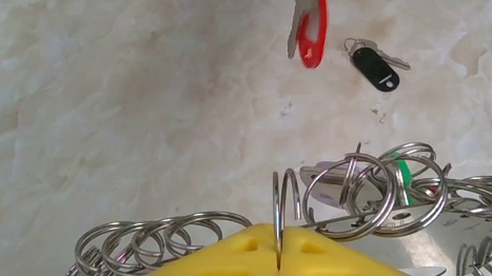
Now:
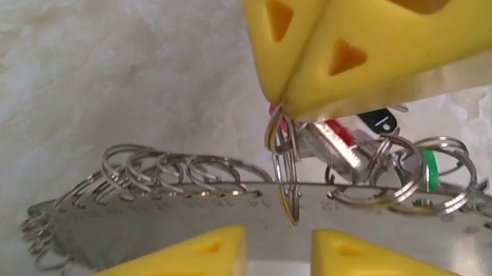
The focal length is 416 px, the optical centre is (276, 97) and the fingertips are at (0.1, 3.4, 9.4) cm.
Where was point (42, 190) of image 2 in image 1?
[79, 147]
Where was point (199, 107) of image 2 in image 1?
[216, 70]
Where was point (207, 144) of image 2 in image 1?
[225, 103]
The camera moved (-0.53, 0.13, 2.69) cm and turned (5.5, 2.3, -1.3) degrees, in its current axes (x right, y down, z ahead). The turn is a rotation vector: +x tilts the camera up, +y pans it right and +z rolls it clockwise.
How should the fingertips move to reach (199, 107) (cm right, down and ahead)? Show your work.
Same point in image 1: (216, 70)
Lens distortion: small
Corrected for the turn = (216, 70) rotated by (-5.5, -2.3, 1.3) degrees = (199, 108)
Disparity in y = 108 − 107 = 1 px, too small to triangulate
Depth by eye ≈ 34.1 cm
Right of the camera = (x − centre x) × depth / focal length = (199 − 276) × 34.1 / 416 = -6.3 cm
Down from the camera = (y − centre y) × depth / focal length = (107 − 97) × 34.1 / 416 = 0.8 cm
From the fingertips = (right, down, depth) − fingertips = (-6.3, 0.8, 34.1) − (0.1, 3.4, 9.4) = (-6.4, -2.6, 24.7) cm
Between the fingers? no
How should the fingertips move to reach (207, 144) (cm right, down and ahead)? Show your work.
Same point in image 1: (225, 103)
Lens distortion: small
Corrected for the turn = (225, 103) rotated by (-5.5, -2.3, 1.3) degrees = (207, 142)
Disparity in y = 142 − 144 = -2 px, too small to triangulate
Depth by eye ≈ 31.9 cm
Right of the camera = (x − centre x) × depth / focal length = (207 − 276) × 31.9 / 416 = -5.3 cm
Down from the camera = (y − centre y) × depth / focal length = (144 − 97) × 31.9 / 416 = 3.6 cm
From the fingertips = (right, down, depth) − fingertips = (-5.3, 3.6, 31.9) − (0.1, 3.4, 9.4) = (-5.4, 0.2, 22.5) cm
Between the fingers? no
